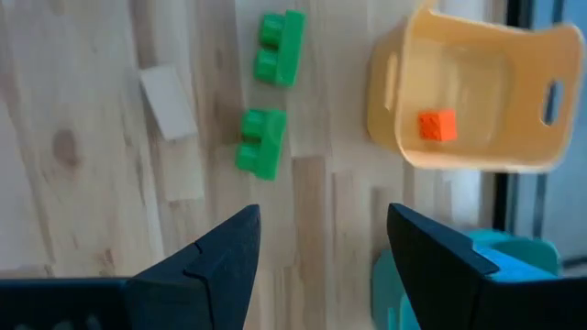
To line up with the orange bin at (481, 69), the gripper should sidestep right.
The gripper lines up with the small square red-orange plastic block at (437, 122) by moving to the right.
Vertical direction of the orange bin at (481, 69) from the small square red-orange plastic block at (437, 122) in the frame: up
